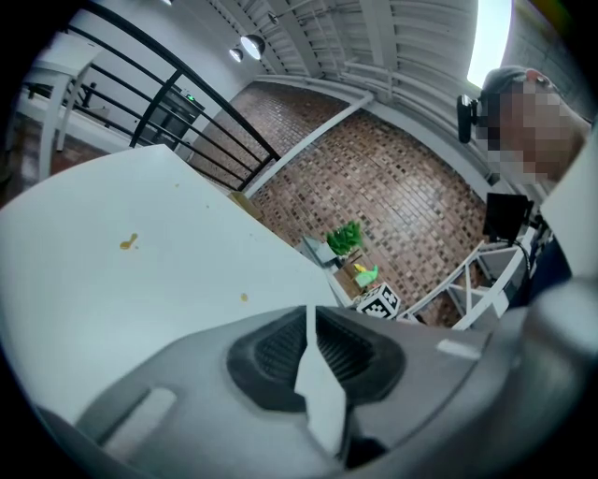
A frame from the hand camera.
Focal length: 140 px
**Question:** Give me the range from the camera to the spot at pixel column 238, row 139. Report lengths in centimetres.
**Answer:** 243.2 centimetres

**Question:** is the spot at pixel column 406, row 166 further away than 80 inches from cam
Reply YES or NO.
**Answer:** NO

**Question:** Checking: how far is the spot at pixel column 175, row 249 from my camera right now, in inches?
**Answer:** 6.6 inches

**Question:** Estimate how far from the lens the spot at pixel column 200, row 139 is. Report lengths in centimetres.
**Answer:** 355.7 centimetres

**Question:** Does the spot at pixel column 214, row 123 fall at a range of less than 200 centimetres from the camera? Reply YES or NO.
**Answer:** YES

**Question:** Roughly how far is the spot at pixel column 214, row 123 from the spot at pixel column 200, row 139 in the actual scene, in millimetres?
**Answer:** 4201 millimetres

